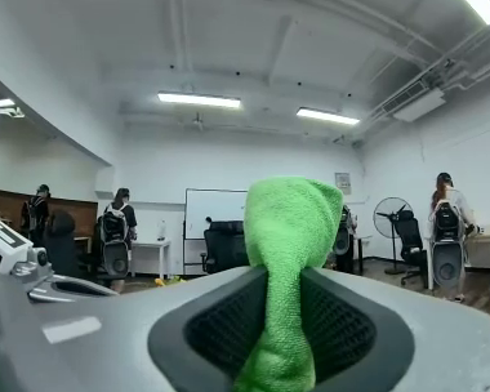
**Question:** What's the spatial distance between the cloth at (282, 300) and the point at (406, 247) (m)?
**Answer:** 3.31

**Question:** the depth at the point at (198, 111) (m)?
**Answer:** 3.58

**Question:** How long would a straight line from the point at (259, 115) to the point at (369, 142) be (m)?
**Answer:** 2.85

**Question:** I'm checking: the point at (410, 164) further than 1.3 m from the camera?
**Answer:** yes

